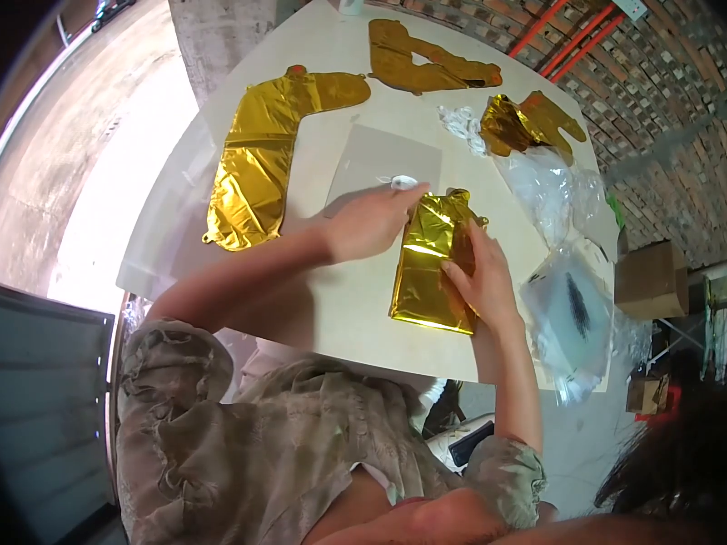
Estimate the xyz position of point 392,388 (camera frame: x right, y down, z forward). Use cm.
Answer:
(5.9, 24.2, 54.8)

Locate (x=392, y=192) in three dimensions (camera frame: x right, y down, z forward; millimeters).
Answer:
(36, -102, 347)

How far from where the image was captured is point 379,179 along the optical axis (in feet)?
1.399

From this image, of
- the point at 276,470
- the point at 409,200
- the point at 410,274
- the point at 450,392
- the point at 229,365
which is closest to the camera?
the point at 276,470

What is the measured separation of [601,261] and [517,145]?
1.118 feet

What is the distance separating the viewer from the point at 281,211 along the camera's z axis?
0.388m

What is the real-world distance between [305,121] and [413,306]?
366 millimetres

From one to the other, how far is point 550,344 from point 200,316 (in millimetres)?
524

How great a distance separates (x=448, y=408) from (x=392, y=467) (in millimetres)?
1020

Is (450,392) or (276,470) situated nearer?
(276,470)

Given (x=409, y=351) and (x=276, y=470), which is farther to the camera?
(x=409, y=351)

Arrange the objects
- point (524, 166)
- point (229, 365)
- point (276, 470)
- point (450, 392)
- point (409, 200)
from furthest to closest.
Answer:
point (450, 392)
point (524, 166)
point (409, 200)
point (229, 365)
point (276, 470)

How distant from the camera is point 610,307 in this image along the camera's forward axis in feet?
1.487

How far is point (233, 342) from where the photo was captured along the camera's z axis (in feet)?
3.409

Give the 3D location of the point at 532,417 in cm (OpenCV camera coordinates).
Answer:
(24.2, 21.0, 31.2)

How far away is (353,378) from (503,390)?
29.2 cm

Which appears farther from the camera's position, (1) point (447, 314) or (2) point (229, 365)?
(1) point (447, 314)

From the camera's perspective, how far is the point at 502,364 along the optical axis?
0.332m

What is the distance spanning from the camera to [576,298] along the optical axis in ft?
1.413

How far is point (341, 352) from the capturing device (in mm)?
365

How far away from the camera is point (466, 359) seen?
0.381 m

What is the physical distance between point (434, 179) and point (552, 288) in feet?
0.956

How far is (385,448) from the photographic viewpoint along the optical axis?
274 millimetres
